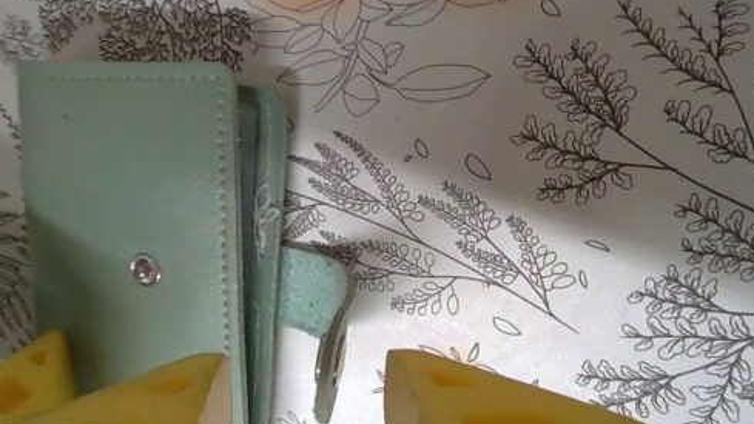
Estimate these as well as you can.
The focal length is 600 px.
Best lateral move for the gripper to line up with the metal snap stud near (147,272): left.
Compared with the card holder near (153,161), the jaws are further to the right in the image.
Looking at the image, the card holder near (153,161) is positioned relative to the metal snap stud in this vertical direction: up.
